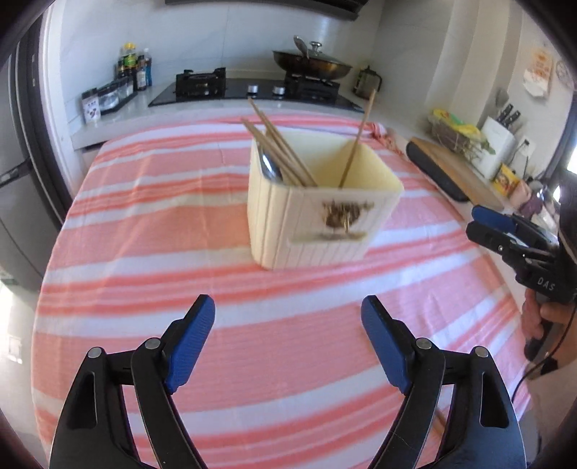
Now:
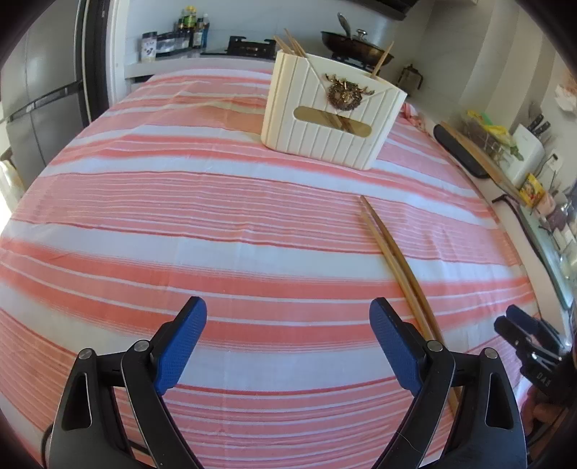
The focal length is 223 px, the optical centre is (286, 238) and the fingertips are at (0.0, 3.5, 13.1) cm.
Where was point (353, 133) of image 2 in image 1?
[350, 240]
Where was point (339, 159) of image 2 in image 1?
[336, 260]
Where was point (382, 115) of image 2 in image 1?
[380, 220]
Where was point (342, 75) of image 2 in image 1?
[341, 199]
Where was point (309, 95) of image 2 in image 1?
[305, 223]
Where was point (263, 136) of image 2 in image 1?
[255, 253]
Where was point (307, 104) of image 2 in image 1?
[303, 231]
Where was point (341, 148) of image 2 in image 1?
[338, 253]
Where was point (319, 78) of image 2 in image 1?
[315, 207]
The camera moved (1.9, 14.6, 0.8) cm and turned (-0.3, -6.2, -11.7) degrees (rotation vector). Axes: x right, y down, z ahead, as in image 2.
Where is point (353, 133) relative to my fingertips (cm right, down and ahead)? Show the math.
Same point in image 1: (350, 240)
Lens distortion: too large to triangulate
Depth by eye ≈ 23.8 cm
Right of the camera ≈ 8.1 cm
Down from the camera ≈ -12.6 cm
From the fingertips = (right, down, depth) − fingertips = (8.1, -12.6, 23.8) − (0.0, 3.5, 13.1) = (8.1, -16.1, 10.7) cm
Between the fingers? no
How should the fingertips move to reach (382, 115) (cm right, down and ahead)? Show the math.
Same point in image 1: (380, 220)
Lens distortion: too large to triangulate
Depth by eye ≈ 21.4 cm
Right of the camera ≈ 11.2 cm
Down from the camera ≈ -14.4 cm
From the fingertips = (right, down, depth) − fingertips = (11.2, -14.4, 21.4) − (0.0, 3.5, 13.1) = (11.2, -17.9, 8.3) cm
Between the fingers? no
